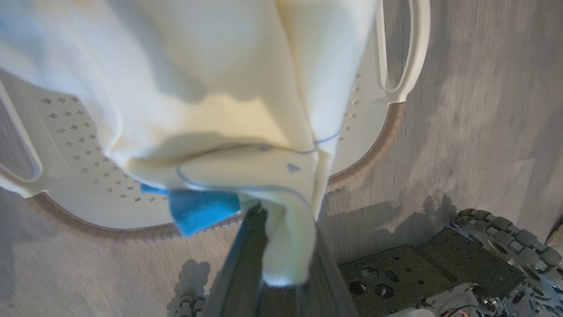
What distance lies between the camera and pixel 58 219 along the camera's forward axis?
166 mm

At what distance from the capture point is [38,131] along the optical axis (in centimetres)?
18.6

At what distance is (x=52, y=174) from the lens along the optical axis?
187 millimetres

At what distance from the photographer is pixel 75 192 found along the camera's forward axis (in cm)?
18.9
